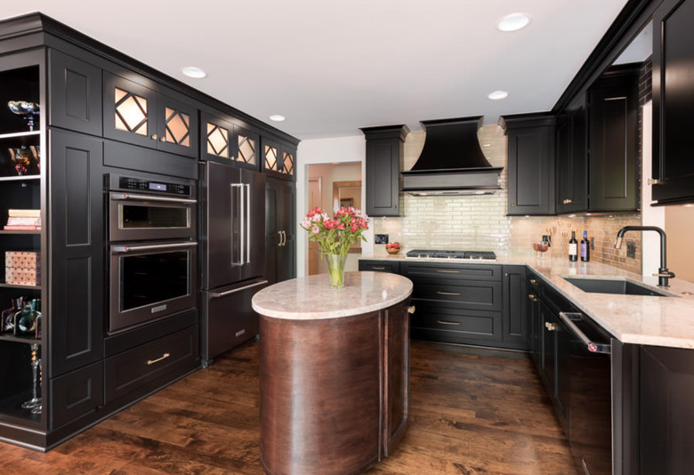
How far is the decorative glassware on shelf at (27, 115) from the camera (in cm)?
228.7
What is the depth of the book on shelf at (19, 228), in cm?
228.3
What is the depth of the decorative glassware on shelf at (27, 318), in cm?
232.0
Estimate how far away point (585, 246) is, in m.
3.518
